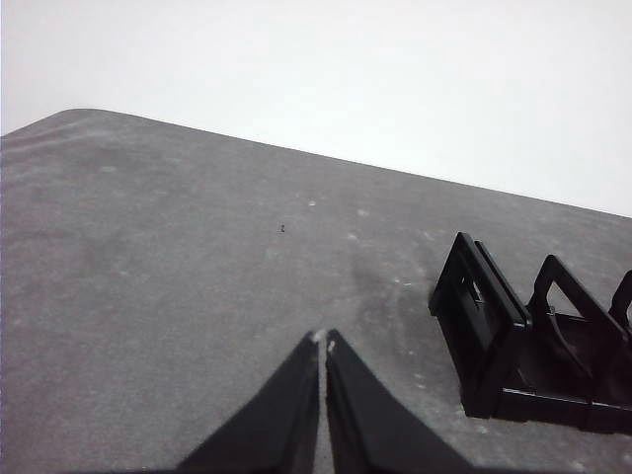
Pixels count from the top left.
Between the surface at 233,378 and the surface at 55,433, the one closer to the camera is the surface at 55,433.
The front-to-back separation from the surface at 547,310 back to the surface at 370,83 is 30.2 cm.
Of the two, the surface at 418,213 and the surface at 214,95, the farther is the surface at 214,95.
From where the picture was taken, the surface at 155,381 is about 27.3 cm away.
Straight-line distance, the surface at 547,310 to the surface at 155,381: 31.1 cm.
